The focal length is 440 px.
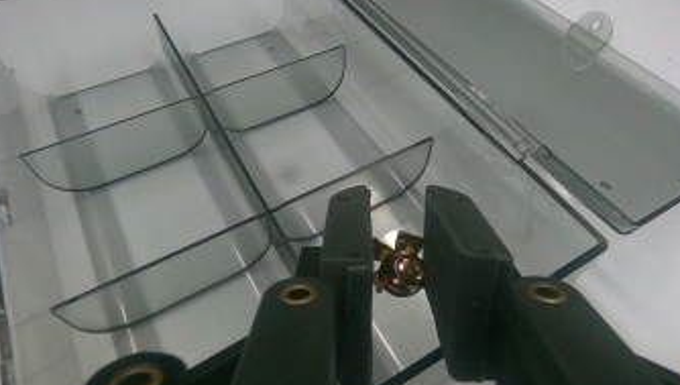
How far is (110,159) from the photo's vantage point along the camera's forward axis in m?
0.161

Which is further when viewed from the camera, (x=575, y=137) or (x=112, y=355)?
(x=575, y=137)

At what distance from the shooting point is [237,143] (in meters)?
0.179

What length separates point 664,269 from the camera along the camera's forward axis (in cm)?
14.8

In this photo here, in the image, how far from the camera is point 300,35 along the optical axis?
216 mm

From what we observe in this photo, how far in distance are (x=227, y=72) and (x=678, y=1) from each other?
0.261m

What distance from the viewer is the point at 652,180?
171 mm

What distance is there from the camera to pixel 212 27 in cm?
20.9

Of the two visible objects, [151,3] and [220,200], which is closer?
[220,200]

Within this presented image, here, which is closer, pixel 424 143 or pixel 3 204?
pixel 3 204

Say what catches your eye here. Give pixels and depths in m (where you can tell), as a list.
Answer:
- clear divided box [72,104]
- small brass-coloured fitting [400,267]
- lid [550,82]: 0.204 m

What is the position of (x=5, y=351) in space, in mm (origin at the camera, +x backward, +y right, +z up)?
(-86, -65, -31)

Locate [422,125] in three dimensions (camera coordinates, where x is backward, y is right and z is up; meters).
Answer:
(-0.152, 0.028, 0.023)

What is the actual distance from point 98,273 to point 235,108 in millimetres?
76

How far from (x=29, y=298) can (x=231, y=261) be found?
0.051 metres

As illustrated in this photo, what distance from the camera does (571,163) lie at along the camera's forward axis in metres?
0.175

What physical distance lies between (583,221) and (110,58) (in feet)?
0.636

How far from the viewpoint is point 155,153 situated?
0.553 ft
